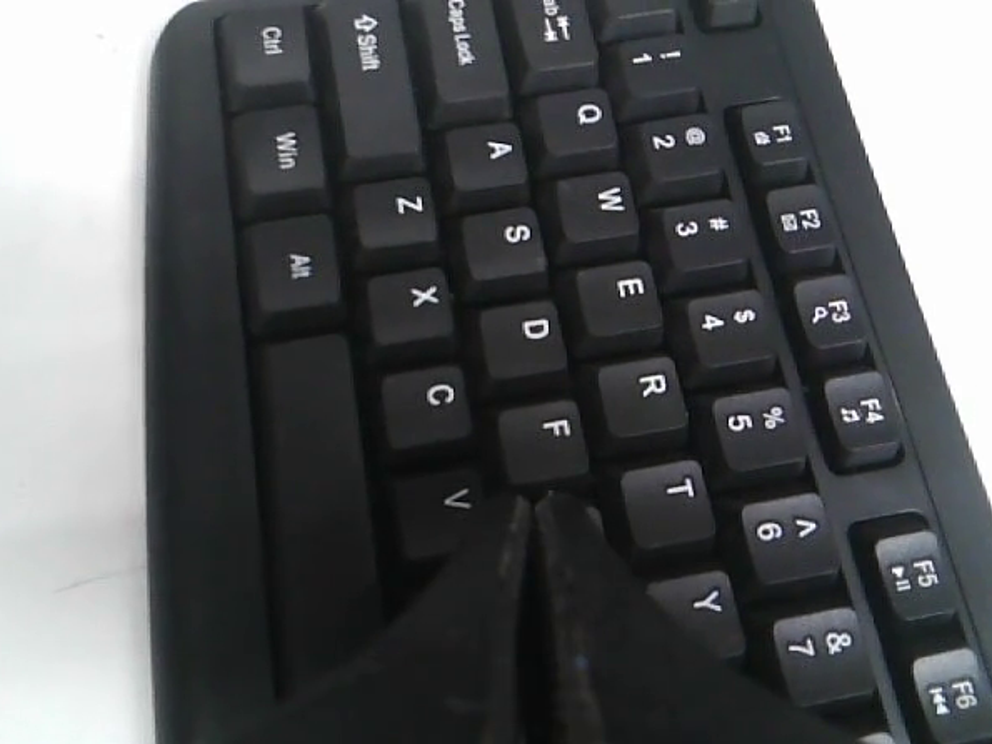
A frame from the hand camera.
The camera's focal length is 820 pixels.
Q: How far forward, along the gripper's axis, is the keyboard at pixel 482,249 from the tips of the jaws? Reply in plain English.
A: The forward offset of the keyboard at pixel 482,249 from the gripper's fingertips along the approach axis is 0.051m.
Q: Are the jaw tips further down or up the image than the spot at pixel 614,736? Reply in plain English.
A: In the image, the jaw tips appear further up.
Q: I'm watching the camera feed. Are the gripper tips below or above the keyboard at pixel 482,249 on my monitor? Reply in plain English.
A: The gripper tips appear below the keyboard at pixel 482,249 in the 2D image.
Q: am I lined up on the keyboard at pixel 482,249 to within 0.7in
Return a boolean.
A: false
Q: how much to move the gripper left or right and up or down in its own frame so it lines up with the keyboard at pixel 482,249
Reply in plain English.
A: The in-plane displacement from the gripper axis to the keyboard at pixel 482,249 amounts to 0.008m to the left and 0.041m up.
